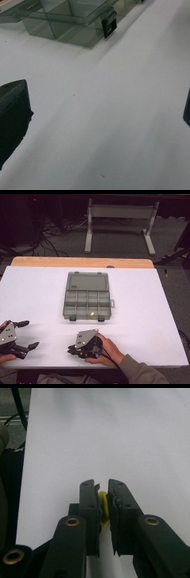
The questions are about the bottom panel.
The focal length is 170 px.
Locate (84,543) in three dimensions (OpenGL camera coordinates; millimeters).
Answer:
(-4, -20, -57)

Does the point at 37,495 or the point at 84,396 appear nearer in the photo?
the point at 37,495

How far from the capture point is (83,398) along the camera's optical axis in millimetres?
182

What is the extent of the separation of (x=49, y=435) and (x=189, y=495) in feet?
0.400

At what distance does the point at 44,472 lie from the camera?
129mm

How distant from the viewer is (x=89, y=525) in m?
0.073

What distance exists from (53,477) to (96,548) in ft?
0.229

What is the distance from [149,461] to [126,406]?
0.073 metres

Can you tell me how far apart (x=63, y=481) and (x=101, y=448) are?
0.147 ft

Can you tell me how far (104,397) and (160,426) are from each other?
0.220ft

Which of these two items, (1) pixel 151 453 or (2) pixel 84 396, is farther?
(2) pixel 84 396

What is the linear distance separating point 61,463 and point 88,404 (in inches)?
3.16

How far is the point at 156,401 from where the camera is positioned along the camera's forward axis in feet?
0.620

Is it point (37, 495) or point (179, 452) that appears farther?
point (179, 452)

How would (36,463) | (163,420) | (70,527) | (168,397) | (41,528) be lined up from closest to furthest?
1. (70,527)
2. (41,528)
3. (36,463)
4. (163,420)
5. (168,397)

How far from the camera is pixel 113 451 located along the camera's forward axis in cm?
14.6

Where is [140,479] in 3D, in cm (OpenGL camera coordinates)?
(3.4, 0.2, -13.3)

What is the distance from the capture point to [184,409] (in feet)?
0.606

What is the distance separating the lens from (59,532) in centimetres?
6.2

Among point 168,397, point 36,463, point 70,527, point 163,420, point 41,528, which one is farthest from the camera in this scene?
point 168,397

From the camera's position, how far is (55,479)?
0.127 meters

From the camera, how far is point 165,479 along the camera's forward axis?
13.5 cm

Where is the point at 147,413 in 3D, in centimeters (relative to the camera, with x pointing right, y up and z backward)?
(5.3, 7.1, -17.7)
